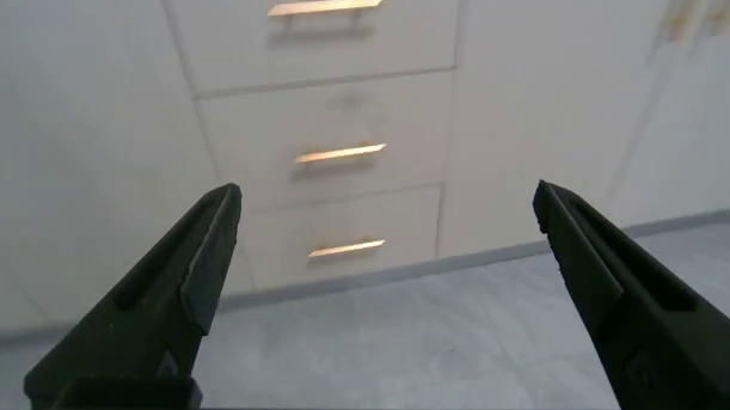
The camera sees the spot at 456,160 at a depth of 79.5 centimeters.
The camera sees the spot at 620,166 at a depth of 91.1 centimeters.
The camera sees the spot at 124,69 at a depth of 54.8 centimeters.
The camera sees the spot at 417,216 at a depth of 87.3 centimeters.
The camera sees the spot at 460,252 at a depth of 100.3 centimeters.
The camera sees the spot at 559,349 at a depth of 82.8 centimeters.
